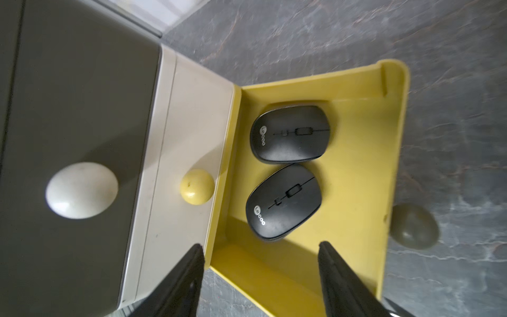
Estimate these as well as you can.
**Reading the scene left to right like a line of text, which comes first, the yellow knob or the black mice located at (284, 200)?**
the yellow knob

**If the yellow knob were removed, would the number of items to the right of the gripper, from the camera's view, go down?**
no

